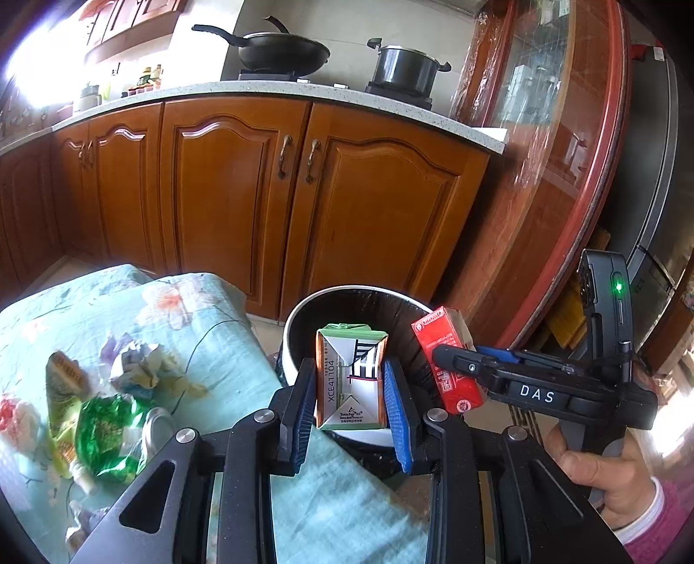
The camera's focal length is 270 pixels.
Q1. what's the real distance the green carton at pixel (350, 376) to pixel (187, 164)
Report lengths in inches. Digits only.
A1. 31.9

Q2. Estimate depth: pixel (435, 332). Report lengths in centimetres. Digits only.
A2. 20.6

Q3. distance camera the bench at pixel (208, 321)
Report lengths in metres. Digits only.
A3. 0.272

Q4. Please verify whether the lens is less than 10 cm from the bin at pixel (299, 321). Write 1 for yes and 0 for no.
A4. 0

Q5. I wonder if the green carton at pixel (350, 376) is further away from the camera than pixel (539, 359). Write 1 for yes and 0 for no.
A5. 0

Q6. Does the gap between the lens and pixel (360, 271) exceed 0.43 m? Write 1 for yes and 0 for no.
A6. 1

